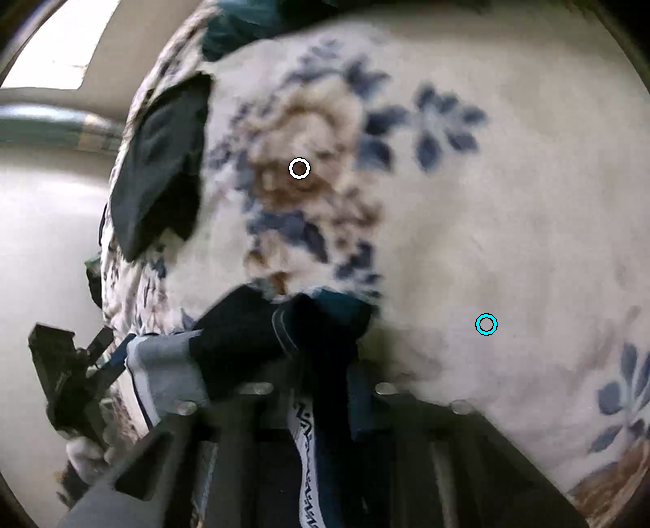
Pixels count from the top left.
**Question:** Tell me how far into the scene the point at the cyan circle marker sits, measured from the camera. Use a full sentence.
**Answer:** The point at the cyan circle marker appears at a camera distance of 10.0 centimeters.

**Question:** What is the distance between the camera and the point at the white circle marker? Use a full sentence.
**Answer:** The point at the white circle marker is at a depth of 16.4 centimeters.

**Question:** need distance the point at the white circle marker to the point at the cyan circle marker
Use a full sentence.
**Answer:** The point at the cyan circle marker lies at a distance from the point at the white circle marker of about 15.1 centimeters.

